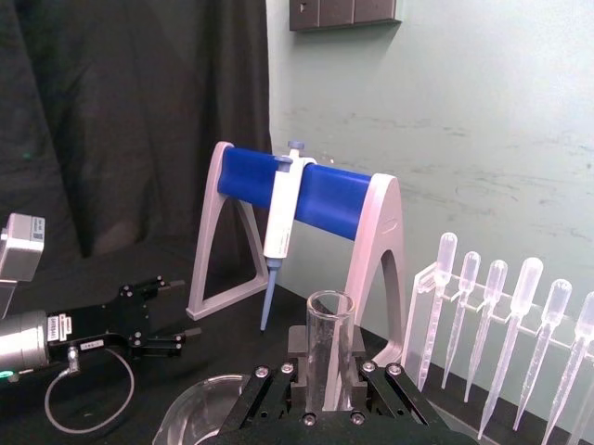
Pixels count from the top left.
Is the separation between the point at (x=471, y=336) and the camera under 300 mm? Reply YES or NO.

NO

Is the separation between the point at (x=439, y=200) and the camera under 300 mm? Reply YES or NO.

NO

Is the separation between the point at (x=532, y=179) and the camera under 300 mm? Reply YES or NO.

NO

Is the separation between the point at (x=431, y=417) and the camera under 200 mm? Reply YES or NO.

YES

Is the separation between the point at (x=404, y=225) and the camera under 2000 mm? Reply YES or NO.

YES

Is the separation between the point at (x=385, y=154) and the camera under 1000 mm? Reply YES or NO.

YES

